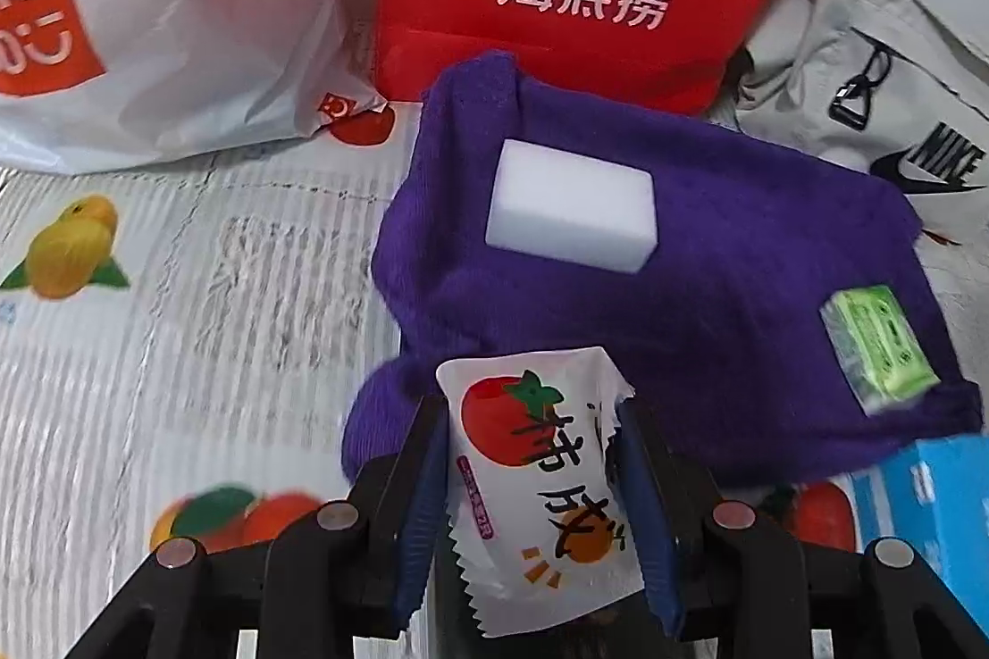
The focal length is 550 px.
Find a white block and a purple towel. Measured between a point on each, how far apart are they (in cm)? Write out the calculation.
White block: at (565, 206), depth ~ 25.7 cm
Purple towel: at (718, 336), depth ~ 27.2 cm
Offset across the image ~ 10.3 cm
Depth offset = 27.2 - 25.7 = 1.5 cm
Total distance = sqrt(offset across the image**2 + depth offset**2) = sqrt(10.3**2 + 1.5**2) = 10.4 cm
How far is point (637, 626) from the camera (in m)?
0.133
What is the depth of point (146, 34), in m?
0.164
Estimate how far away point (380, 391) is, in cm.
17.8
